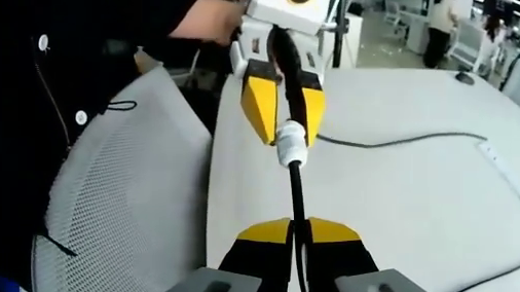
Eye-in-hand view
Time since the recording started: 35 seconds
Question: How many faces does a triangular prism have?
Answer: Five faces

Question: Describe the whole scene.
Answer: Two grippers with yellow-tipped fingers face each other over a pale table, with a dark cable running between them. A person in dark clothing is beside a mesh chair on the left. In the background there is an office-like room with other people and furniture.

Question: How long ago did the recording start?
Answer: The recording started 35 seconds ago.

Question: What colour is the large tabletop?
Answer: The tabletop is white.

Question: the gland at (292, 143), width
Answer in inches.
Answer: Something like 0.7 inches.

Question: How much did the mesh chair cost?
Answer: I can't tell the chair's price from the photo.

